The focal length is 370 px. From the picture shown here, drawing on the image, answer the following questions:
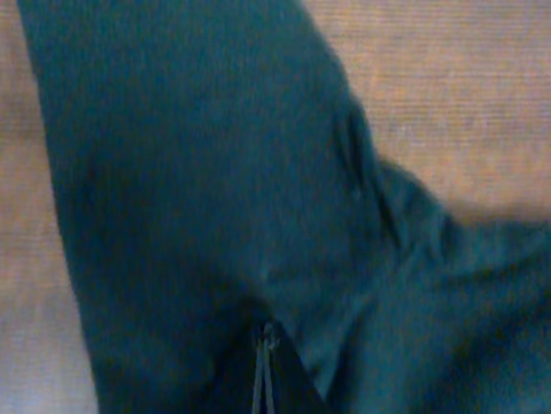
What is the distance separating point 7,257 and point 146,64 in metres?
0.06

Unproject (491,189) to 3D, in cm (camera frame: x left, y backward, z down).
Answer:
(-6.2, -10.8, -0.5)

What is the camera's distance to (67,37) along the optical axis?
93mm

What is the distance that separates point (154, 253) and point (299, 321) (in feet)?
0.14

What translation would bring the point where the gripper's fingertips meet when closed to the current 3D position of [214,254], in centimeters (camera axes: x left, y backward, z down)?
(1.3, -0.4, -2.1)

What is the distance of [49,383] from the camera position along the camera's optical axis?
94 mm

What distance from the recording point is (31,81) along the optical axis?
0.09 m

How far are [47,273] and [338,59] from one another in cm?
9.6

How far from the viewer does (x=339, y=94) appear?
0.10m

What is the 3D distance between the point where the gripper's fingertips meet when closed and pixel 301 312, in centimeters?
1.3

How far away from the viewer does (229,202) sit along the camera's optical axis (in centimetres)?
9.9

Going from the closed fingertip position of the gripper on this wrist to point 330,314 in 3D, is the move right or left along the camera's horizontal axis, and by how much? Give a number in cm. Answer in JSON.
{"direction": "right", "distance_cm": 1.8}

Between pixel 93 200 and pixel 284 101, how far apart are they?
5.6 cm

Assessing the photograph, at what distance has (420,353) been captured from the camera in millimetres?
107

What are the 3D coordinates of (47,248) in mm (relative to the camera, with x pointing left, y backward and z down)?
(59, -94, 11)

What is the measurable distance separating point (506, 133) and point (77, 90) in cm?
11.9

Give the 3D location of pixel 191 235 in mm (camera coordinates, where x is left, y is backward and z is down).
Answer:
(22, -98, 7)

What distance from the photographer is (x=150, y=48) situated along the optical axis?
0.10m

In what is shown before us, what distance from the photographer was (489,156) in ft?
0.35

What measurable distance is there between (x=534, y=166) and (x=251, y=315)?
92 millimetres

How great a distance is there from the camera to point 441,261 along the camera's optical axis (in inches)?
4.16
